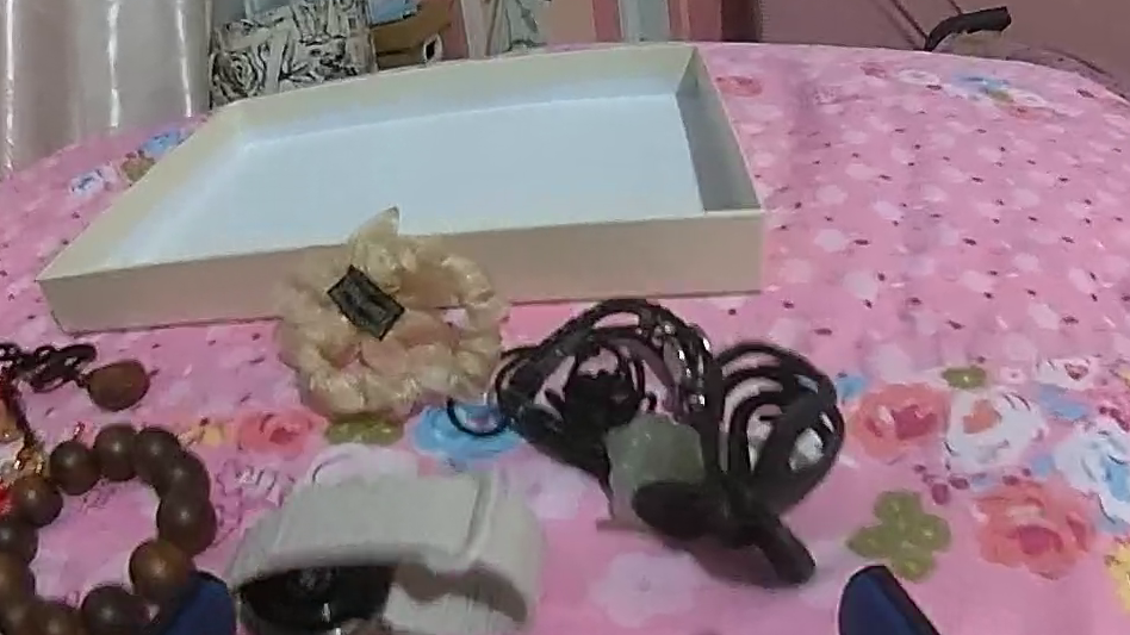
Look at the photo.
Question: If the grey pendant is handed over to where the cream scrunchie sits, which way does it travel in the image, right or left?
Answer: left

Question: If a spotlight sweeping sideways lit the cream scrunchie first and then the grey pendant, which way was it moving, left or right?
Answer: right

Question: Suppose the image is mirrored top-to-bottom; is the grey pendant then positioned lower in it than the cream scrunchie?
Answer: no

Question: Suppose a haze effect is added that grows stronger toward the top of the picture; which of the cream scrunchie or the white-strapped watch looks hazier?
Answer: the cream scrunchie

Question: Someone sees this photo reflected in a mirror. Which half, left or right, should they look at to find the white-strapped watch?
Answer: right

